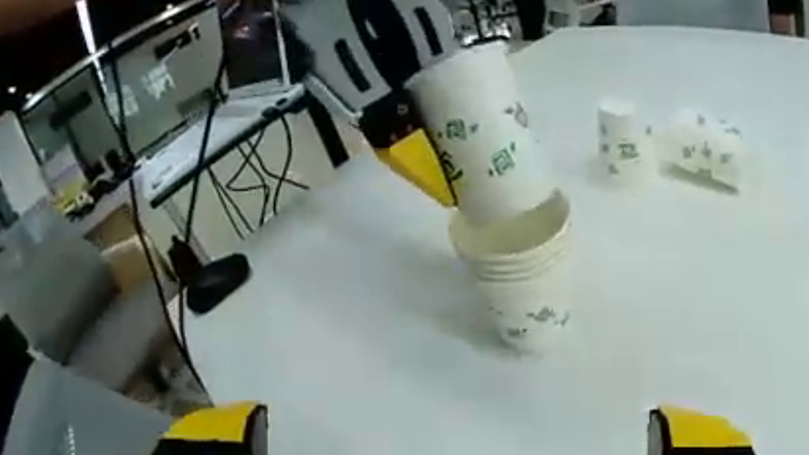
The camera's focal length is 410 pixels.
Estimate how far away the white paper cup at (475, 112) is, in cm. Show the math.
Actual size ≈ 8.0 cm
Endpoints: (453, 58), (517, 211)
Apparent size = √((517 - 453)² + (211 - 58)²) = 166 px
Distance from the camera = focal length · actual size / apparent size = 410 · 8.0 / 166 = 19.8 cm
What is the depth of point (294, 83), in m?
0.52
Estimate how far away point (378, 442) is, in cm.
24.2
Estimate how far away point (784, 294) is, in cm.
23.4
